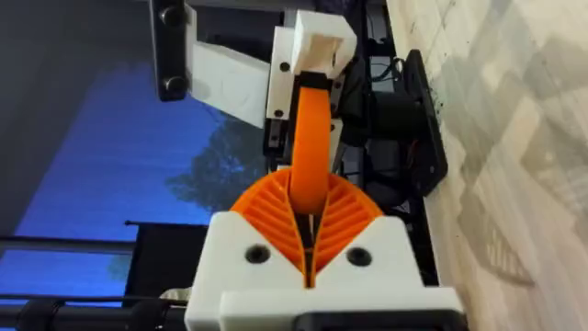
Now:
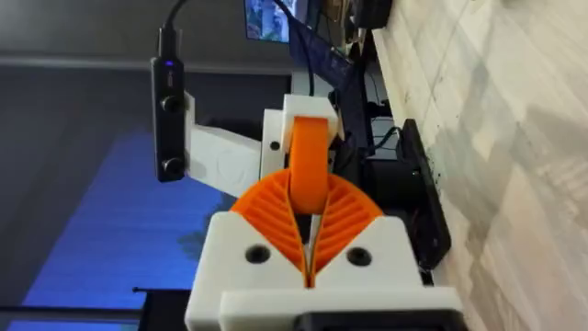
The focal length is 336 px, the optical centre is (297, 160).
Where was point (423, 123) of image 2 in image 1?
[428, 53]
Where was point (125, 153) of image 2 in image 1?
[109, 87]
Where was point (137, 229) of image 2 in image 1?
[126, 165]
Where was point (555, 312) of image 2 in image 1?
[547, 227]
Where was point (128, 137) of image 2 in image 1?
[111, 70]
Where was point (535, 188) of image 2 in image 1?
[544, 110]
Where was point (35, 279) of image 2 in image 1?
[26, 211]
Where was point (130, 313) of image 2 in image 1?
[123, 244]
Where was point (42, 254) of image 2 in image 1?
[31, 187]
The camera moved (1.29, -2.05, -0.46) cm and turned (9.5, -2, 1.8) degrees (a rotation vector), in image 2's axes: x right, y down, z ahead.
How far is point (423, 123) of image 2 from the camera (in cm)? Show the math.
Match in image 1: (428, 53)
Lens distortion: small
Without the rotation = (428, 53) rotated by (-9.5, 2, -1.8) degrees = (434, 107)
Disparity in y = 107 − 123 = -16 px
Pixels from centre = 107 − 160 = -53 px
Depth = (focal length × move down − pixels from centre × move ahead) / disparity = (336 × (-2.05) − (-53) × (-0.46)) / (-16) = (-688.8 − 24.38) / (-16) = -713.18 / (-16) = 44.6 cm
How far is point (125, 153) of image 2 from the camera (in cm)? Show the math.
Match in image 1: (109, 87)
Lens distortion: small
Without the rotation = (109, 87) rotated by (-9.5, 2, -1.8) degrees = (126, 150)
Disparity in y = 150 − 153 = -3 px, too small to triangulate
Depth ≈ 273.5 cm
